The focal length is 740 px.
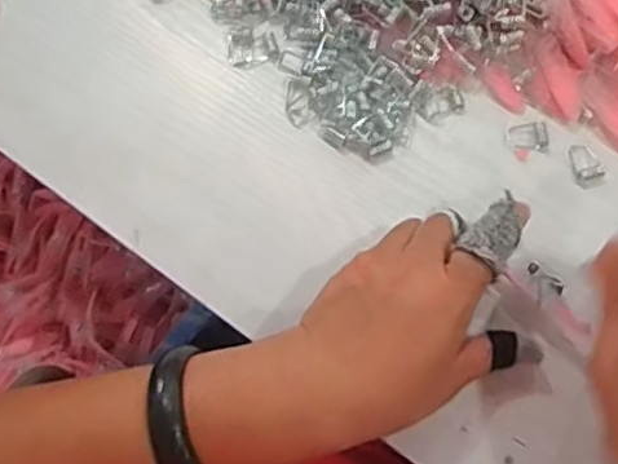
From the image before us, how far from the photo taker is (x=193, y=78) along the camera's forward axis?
44.6 cm

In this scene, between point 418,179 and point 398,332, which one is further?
point 418,179

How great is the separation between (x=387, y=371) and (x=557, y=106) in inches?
7.70

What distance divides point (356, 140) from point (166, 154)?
10.9 cm

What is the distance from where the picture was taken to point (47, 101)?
0.451 m

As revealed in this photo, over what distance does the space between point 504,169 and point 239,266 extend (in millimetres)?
158

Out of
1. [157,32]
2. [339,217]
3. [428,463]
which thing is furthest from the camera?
[157,32]

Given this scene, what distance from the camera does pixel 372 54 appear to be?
0.428 metres

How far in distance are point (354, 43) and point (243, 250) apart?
0.445 feet

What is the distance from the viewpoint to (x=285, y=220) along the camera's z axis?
415 millimetres

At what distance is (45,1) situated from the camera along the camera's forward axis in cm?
46.9

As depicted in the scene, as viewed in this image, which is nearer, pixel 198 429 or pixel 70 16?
pixel 198 429

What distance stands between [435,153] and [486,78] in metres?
0.056

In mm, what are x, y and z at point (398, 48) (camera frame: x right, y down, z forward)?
(52, -106, 425)

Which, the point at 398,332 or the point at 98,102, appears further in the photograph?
the point at 98,102

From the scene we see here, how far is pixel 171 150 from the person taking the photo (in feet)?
1.427

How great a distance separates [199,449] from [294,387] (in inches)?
1.92

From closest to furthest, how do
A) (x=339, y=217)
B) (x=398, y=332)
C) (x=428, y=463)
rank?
1. (x=398, y=332)
2. (x=428, y=463)
3. (x=339, y=217)

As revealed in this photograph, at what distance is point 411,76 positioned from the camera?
1.395ft

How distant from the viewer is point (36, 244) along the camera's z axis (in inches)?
33.25

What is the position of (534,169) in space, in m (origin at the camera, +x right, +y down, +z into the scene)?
(0.128, -0.035, 0.412)

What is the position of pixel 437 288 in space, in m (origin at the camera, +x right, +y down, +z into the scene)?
(0.058, 0.026, 0.331)

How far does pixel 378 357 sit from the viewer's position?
1.072 ft
